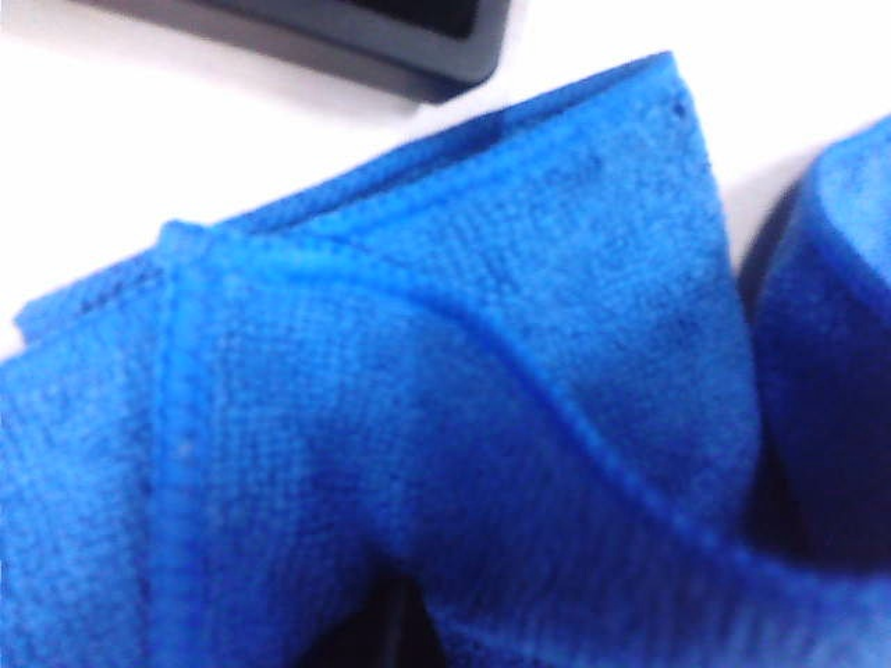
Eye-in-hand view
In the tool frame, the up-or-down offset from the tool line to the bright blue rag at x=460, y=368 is 2.7 cm up.
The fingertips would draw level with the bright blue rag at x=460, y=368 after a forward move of 1.9 cm.
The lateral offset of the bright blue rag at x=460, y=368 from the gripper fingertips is 0.9 cm right.
